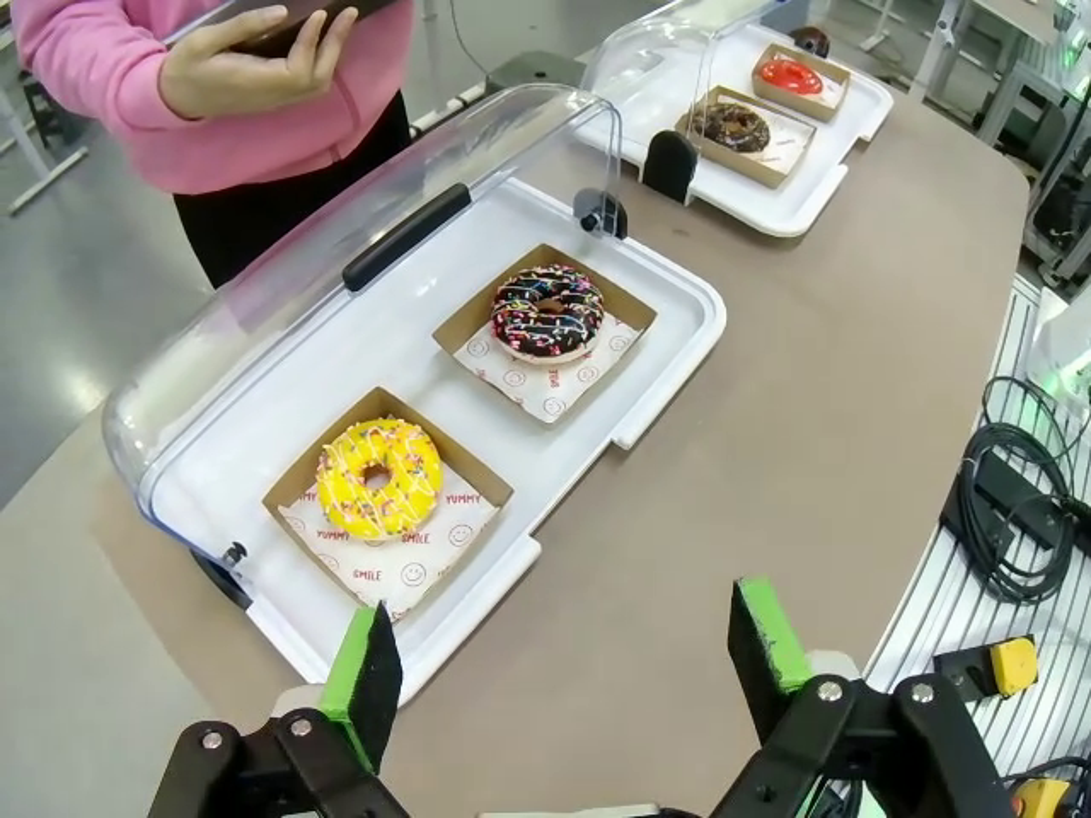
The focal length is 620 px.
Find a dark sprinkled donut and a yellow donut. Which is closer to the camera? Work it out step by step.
Dark sprinkled donut: at (548, 307), depth ≈ 50.8 cm
Yellow donut: at (387, 512), depth ≈ 42.0 cm
Depths: 42.0 < 50.8
Answer: yellow donut
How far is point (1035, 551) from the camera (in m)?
0.577
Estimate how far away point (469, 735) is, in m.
0.380
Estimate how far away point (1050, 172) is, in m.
1.611
